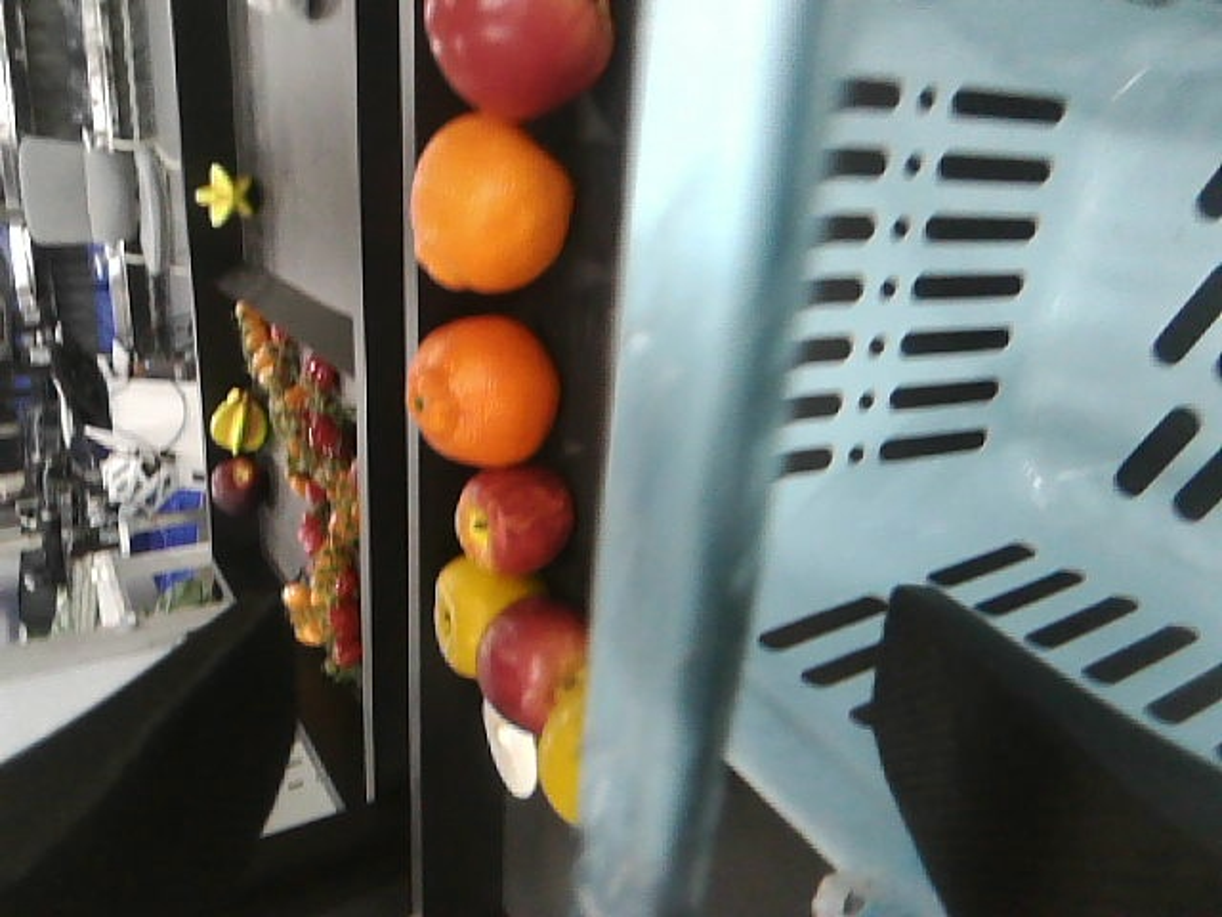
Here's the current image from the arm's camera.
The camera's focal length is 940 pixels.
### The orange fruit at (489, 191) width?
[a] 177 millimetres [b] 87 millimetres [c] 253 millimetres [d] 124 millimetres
[b]

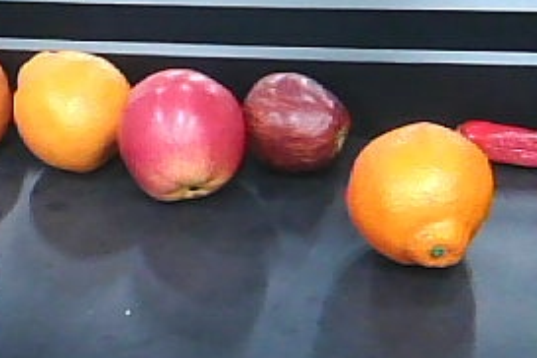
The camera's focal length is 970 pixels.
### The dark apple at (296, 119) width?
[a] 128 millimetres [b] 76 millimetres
[b]

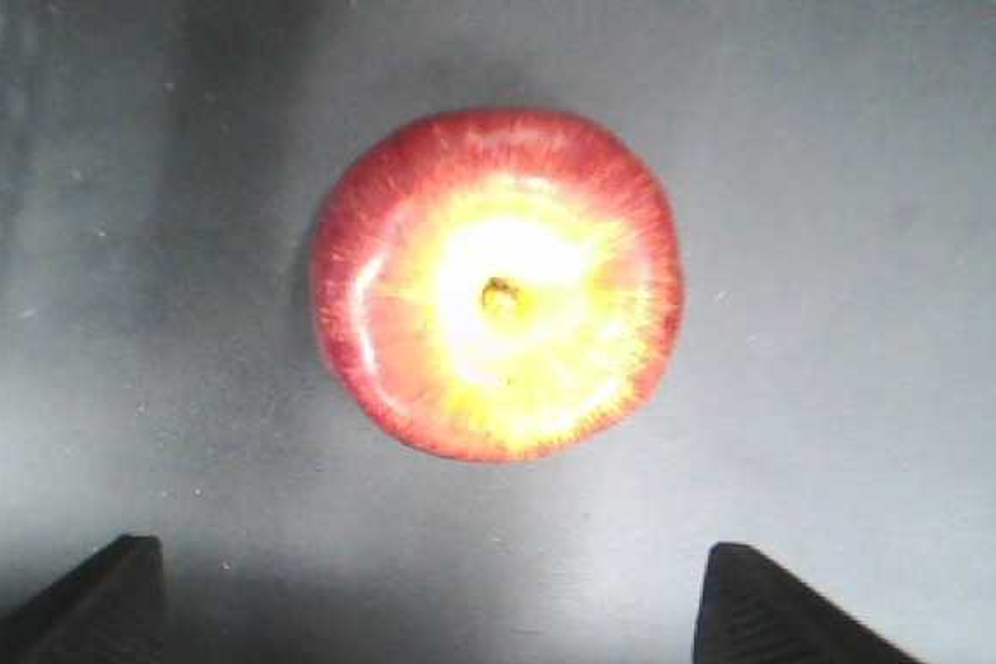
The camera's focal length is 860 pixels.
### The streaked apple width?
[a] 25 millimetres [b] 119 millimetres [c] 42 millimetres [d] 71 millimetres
[d]

